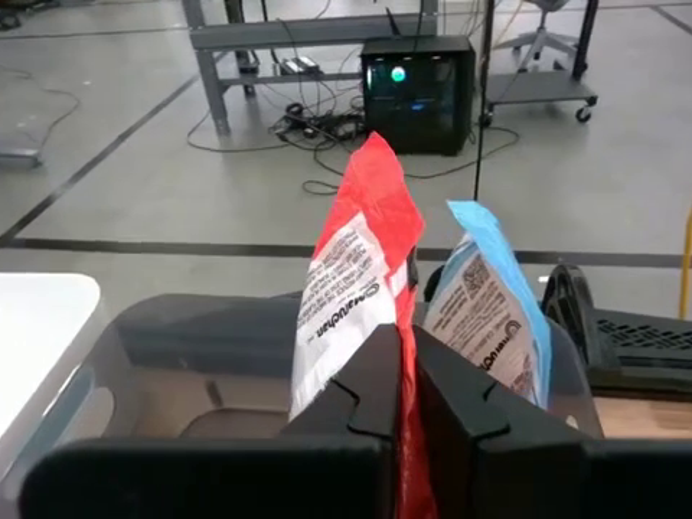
> Estimate how far the surface at column 549, row 302 lies from the surface at column 443, row 88 in the physical scene. [meters]
1.98 m.
> Please report the distance between the lens and the surface at column 583, row 64. [meters]
2.58 m.
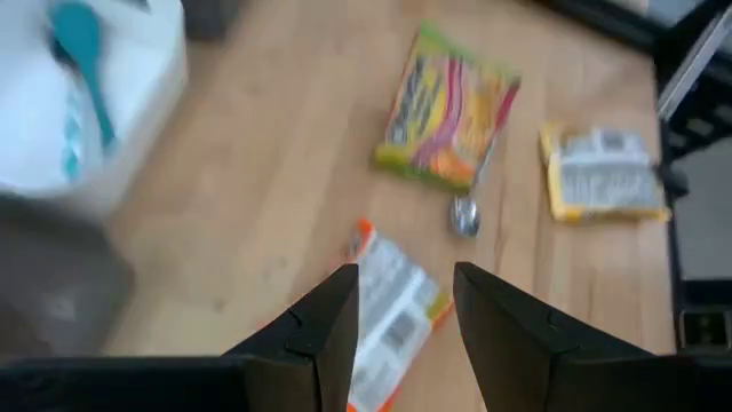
> Estimate how far the surface at column 312, row 332 lies from the surface at column 645, row 116 in the physical scene. [meters]
0.64 m.
> Please report the distance between the lens and the surface at column 299, row 277. [meters]
0.33 m.
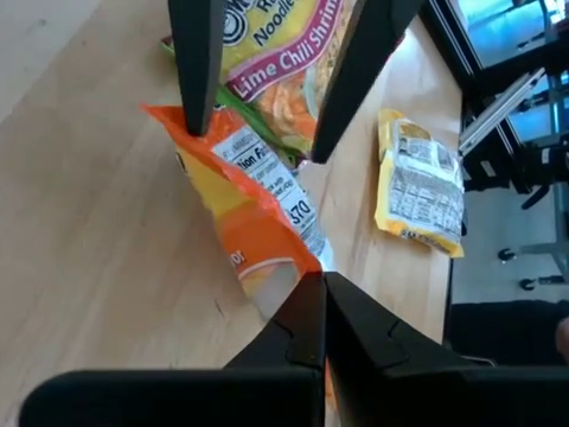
> Estimate how far the surface at column 107, row 350 lies from the surface at column 347, row 82 in the physical scene. [meters]
0.15 m.
> Please report the distance between the lens and the surface at column 283, row 176. [meters]
0.13 m.
